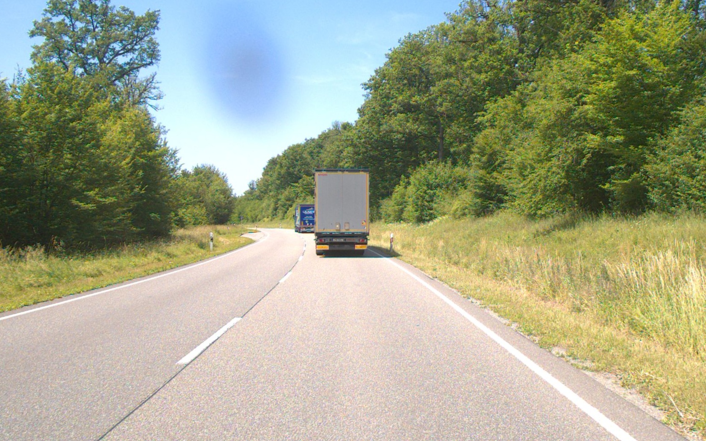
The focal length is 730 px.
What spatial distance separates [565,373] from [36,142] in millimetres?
29387

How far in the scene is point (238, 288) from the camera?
59.8 ft

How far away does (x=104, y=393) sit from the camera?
6872 millimetres

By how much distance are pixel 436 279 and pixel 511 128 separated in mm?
29881

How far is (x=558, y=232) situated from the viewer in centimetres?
2523

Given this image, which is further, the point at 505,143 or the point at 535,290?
the point at 505,143

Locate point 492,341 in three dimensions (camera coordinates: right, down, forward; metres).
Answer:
(1.88, 1.55, 9.80)

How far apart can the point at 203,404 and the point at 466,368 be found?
9.84 ft

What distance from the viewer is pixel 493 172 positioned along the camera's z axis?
46389mm

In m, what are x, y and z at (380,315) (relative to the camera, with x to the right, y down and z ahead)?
(0.48, 1.56, 12.62)

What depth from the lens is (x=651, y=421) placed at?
227 inches

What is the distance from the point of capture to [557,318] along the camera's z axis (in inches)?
482

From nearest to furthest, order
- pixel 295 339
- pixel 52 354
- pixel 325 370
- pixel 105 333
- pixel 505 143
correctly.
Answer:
pixel 325 370, pixel 52 354, pixel 295 339, pixel 105 333, pixel 505 143

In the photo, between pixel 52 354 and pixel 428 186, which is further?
pixel 428 186

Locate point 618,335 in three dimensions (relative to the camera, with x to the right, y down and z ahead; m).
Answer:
(3.91, 1.62, 10.69)

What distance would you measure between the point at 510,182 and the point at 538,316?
28.9 m

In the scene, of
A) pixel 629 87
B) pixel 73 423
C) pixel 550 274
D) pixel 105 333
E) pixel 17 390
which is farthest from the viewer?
pixel 629 87

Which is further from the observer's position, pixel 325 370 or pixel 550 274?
pixel 550 274

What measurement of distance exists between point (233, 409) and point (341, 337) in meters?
4.05

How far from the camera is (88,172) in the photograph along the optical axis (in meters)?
36.3

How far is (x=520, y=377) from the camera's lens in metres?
7.43

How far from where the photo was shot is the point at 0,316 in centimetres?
1272

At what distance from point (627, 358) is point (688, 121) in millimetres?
15100
